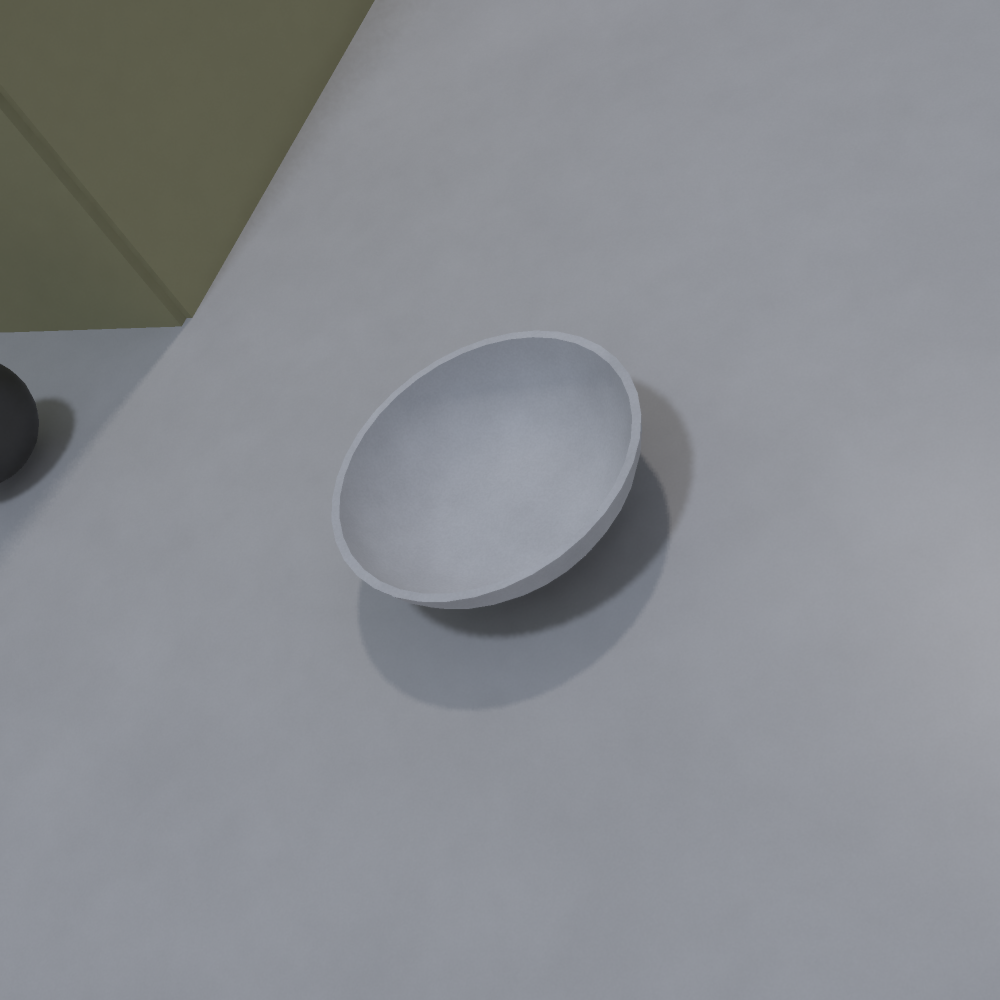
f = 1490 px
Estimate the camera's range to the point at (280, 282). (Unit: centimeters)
64.6 cm
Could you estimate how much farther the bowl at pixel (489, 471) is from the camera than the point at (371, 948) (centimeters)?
9.0 cm
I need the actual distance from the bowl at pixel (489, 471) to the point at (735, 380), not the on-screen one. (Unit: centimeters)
9.0 cm
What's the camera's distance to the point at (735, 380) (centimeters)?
49.9 cm
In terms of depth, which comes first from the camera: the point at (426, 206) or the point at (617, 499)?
the point at (617, 499)
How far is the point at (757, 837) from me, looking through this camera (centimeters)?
39.7 cm
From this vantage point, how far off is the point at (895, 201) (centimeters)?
51.9 cm
